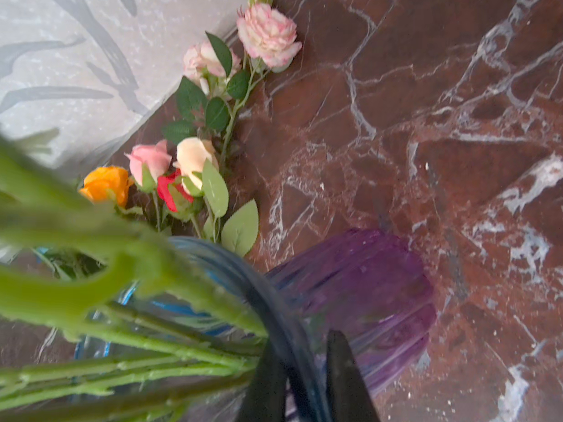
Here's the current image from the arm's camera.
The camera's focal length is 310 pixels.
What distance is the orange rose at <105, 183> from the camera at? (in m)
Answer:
0.43
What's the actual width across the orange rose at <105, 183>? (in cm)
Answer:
6
